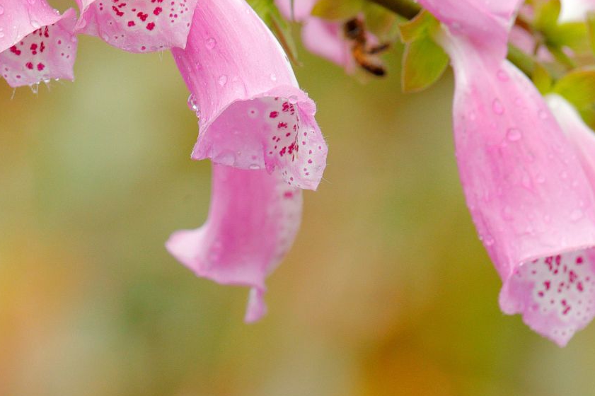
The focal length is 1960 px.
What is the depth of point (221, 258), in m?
0.354
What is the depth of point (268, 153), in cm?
30.5
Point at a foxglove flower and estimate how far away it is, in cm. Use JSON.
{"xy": [526, 196], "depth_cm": 32.3}
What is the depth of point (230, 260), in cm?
35.4
